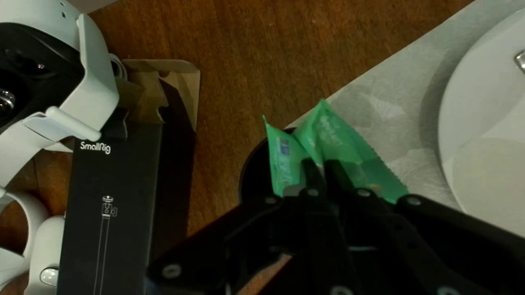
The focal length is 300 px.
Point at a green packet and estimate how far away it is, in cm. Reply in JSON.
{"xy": [288, 154], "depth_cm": 16.4}
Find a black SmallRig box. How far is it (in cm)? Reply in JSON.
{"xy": [130, 184], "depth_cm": 24.7}
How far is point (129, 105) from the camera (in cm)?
30.4
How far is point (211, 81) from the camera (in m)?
0.313
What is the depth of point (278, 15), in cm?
30.3
